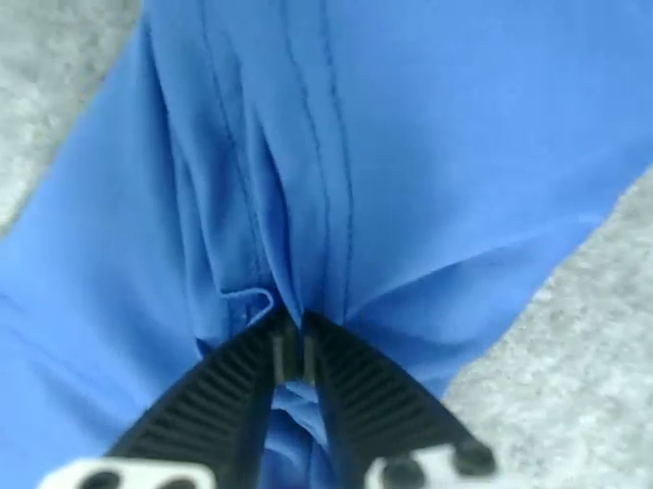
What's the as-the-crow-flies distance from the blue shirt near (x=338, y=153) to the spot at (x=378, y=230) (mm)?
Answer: around 21 mm
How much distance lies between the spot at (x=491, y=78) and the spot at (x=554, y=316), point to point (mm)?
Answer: around 73 mm
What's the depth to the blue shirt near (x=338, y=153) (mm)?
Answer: around 107 mm
